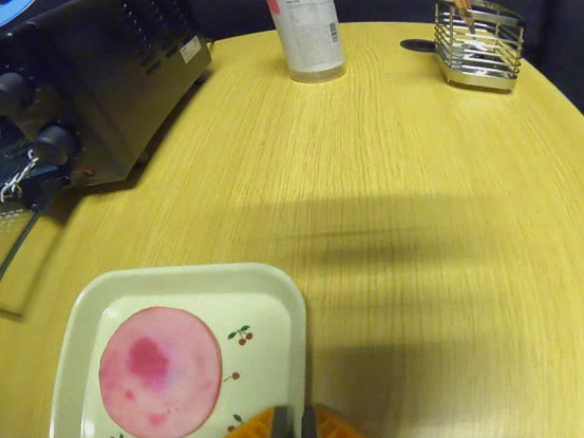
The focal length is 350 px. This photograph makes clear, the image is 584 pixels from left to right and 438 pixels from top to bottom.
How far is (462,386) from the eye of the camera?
0.12 metres

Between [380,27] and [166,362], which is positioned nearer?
[166,362]

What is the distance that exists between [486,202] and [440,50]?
0.22 metres

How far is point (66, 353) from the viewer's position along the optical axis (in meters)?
0.16

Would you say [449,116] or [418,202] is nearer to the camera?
[418,202]

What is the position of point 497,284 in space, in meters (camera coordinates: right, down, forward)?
(0.107, 0.034, 0.154)

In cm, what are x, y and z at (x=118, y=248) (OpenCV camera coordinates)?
(-13.1, 2.1, 23.9)

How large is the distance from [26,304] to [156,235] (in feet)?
0.50

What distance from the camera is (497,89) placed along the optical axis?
27.6 centimetres

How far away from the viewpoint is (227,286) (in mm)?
181

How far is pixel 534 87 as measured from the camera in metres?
0.27

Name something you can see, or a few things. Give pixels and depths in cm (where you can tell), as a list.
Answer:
- clear bottle (302, 13)
- round wooden table (452, 234): 18.0 cm
- black toaster oven (72, 87): 19.4 cm
- wire rack (478, 44)
- pale square plate (272, 308): 17.2 cm

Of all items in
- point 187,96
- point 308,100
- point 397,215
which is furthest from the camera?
point 187,96

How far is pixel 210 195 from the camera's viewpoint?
0.25 metres

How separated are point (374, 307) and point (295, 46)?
0.29 metres

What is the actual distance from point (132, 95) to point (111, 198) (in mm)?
109

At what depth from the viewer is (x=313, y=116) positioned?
0.944ft

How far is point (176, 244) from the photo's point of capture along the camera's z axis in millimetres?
225
